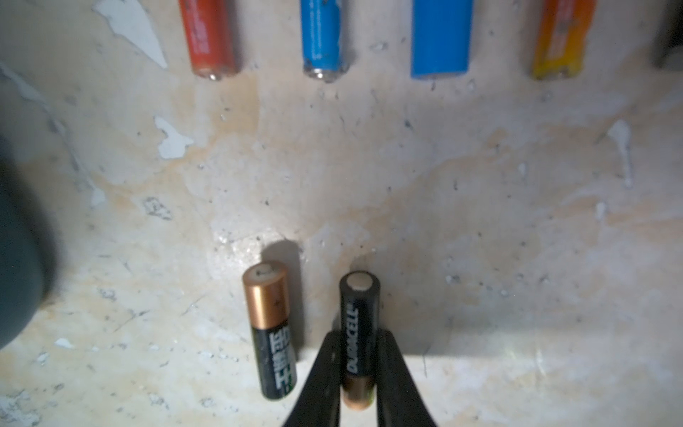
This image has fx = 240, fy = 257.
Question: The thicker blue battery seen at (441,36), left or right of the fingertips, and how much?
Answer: 0.8 inches right

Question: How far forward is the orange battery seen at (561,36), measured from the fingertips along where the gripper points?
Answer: 0.2 inches

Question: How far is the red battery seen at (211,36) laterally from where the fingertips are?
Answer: 1.3 inches left

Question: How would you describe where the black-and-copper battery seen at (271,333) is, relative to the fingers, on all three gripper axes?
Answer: 1.0 inches left, 0.7 inches up, 0.4 inches back

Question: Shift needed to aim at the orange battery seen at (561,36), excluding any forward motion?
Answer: 2.0 inches right, 3.8 inches up

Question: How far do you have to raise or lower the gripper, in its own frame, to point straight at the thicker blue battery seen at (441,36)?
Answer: 3.8 inches up

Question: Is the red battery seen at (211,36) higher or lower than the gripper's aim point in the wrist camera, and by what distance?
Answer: 3.8 inches up

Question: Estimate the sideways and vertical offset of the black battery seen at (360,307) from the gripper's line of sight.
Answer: 0.1 inches right, 1.1 inches up

